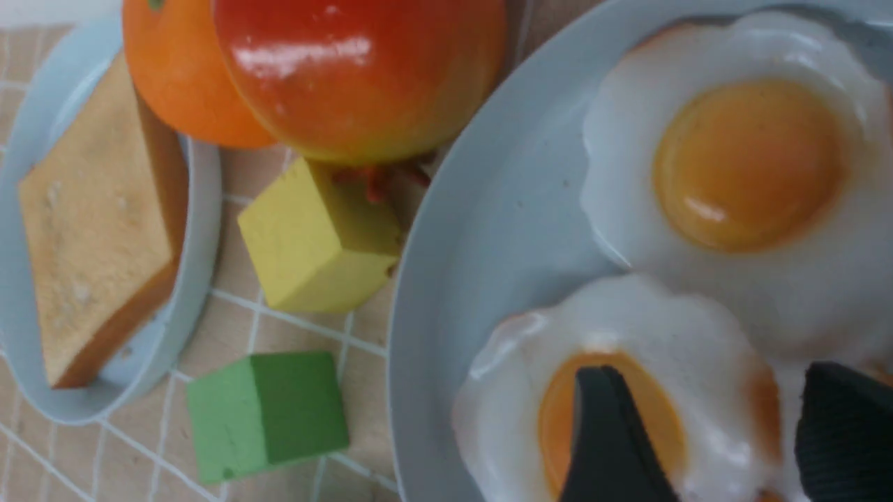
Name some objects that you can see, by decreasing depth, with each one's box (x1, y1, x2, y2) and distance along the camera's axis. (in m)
light blue bowl: [0, 15, 222, 425]; 0.341 m
toast slice: [19, 54, 188, 388]; 0.290 m
orange fruit: [122, 0, 276, 148]; 0.208 m
green cube: [187, 352, 349, 484]; 0.198 m
yellow cube: [239, 159, 400, 312]; 0.191 m
gray plate: [389, 0, 893, 502]; 0.188 m
red tomato: [214, 0, 506, 165]; 0.157 m
fried egg: [580, 12, 893, 365]; 0.146 m
fried egg: [453, 275, 781, 502]; 0.136 m

